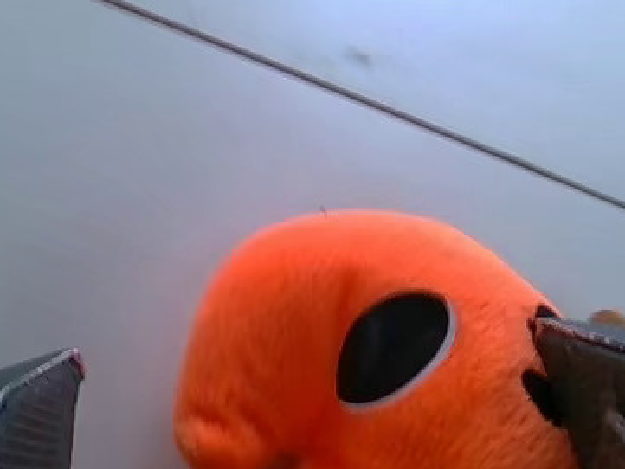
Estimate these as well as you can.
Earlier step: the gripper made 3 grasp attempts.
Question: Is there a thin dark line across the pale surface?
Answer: Yes, there is.

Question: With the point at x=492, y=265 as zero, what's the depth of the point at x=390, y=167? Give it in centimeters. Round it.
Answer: 6

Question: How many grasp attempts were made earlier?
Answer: 3 attempts

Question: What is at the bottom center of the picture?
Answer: An orange plush toy

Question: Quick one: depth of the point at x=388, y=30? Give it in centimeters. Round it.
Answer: 22

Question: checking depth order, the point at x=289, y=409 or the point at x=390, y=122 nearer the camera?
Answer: point at x=289, y=409

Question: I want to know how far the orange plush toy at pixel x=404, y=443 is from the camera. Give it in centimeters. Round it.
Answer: 10

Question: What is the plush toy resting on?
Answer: The plush toy is resting on a pale, smooth surface.

